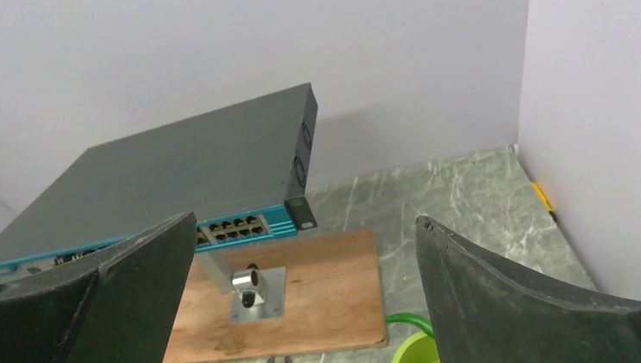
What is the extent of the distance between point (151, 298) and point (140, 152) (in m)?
0.53

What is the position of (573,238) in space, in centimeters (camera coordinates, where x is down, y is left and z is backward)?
(9.4, -41.4, -60.9)

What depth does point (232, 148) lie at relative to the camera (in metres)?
0.48

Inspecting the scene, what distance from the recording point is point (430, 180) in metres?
0.77

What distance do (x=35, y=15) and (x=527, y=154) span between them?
91.0 centimetres

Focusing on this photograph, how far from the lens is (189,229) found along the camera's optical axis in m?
0.14

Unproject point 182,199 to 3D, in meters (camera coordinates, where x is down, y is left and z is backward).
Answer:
(0.020, 0.158, -0.423)

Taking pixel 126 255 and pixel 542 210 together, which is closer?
pixel 126 255

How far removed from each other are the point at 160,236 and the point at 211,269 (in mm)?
520

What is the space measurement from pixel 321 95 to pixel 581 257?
1.686 ft

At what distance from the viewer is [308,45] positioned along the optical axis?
2.083 feet

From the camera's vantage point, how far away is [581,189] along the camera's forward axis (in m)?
0.55

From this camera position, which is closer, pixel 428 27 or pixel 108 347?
pixel 108 347

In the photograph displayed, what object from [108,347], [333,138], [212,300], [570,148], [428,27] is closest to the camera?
[108,347]

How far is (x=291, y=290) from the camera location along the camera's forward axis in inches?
26.16

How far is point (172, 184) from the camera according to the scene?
18.04 inches

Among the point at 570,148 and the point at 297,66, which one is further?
the point at 297,66

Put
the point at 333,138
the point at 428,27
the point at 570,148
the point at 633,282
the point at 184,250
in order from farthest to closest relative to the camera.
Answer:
the point at 333,138, the point at 428,27, the point at 570,148, the point at 633,282, the point at 184,250

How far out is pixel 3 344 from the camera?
0.06m

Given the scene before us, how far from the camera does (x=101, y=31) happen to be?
615mm

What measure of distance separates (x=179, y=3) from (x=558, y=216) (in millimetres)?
733

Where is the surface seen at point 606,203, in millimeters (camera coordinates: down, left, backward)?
(30, -380, -494)

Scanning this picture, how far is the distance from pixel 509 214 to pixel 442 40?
0.33 m
